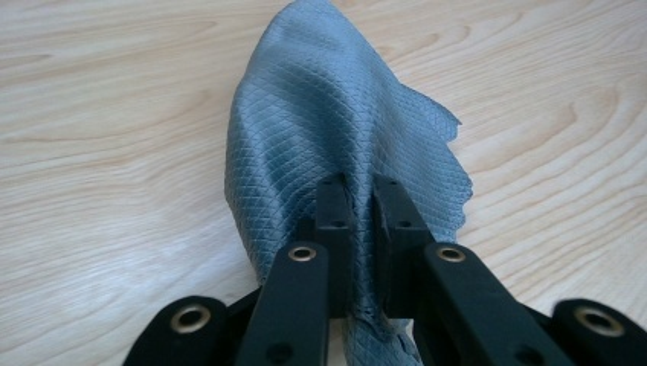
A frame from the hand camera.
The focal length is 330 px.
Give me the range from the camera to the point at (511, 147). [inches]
around 8.0 in
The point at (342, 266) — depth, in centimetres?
around 7.7 cm
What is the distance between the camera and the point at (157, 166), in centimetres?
around 16.4 cm
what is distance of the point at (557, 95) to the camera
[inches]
around 9.3 in
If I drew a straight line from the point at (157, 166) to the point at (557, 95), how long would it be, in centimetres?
around 26.6 cm
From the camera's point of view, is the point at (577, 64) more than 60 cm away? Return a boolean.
false
